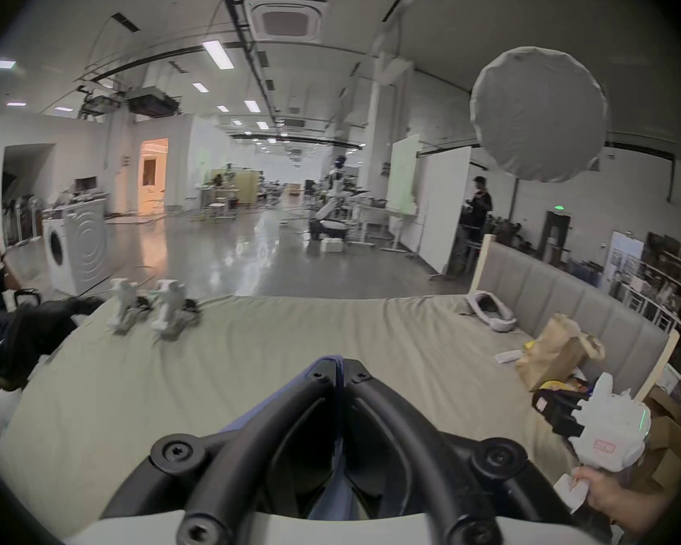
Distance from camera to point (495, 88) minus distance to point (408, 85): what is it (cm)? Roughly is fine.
-389 centimeters
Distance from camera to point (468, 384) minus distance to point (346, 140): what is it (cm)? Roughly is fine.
-562 centimeters
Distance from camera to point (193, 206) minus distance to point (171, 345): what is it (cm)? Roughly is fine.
480 centimeters
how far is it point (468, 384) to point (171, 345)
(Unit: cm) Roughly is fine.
95 centimeters
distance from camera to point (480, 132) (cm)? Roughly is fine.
93 centimeters
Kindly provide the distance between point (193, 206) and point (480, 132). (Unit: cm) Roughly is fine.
669 centimeters
